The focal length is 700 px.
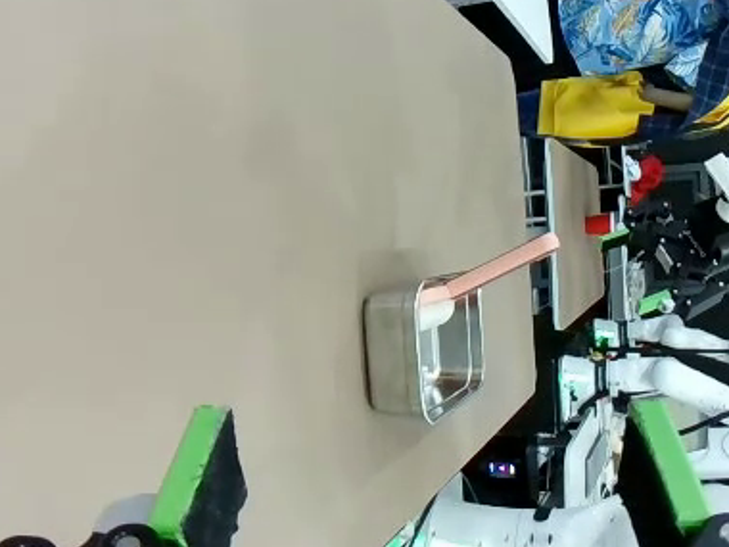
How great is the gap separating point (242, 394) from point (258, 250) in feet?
0.316

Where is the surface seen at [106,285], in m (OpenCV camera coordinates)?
(-0.133, 0.007, 0.342)

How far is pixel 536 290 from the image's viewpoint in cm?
210.2

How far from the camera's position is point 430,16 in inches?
31.39

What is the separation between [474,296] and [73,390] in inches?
19.32

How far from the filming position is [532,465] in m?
2.341

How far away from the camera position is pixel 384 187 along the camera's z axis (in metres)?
0.655

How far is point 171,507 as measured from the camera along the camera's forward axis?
0.377ft

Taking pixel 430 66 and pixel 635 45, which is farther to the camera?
pixel 635 45

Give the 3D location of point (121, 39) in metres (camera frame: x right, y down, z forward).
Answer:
(-0.135, -0.125, 0.351)

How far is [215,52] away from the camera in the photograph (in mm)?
425

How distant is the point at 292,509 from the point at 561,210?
1.941 meters

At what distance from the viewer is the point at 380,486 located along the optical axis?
0.616m

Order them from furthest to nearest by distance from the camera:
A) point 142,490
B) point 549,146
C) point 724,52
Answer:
point 549,146
point 724,52
point 142,490

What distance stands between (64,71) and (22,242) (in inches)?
3.47

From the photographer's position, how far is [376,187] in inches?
25.09

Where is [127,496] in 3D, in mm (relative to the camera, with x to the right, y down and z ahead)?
(-127, 118, 344)

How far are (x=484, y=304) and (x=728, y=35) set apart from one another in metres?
1.128

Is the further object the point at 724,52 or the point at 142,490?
the point at 724,52

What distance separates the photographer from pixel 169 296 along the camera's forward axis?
38.5 centimetres

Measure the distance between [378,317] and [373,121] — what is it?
18.4 centimetres

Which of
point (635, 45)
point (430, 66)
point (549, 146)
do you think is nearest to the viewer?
point (430, 66)

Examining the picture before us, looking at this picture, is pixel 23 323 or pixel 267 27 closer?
pixel 23 323
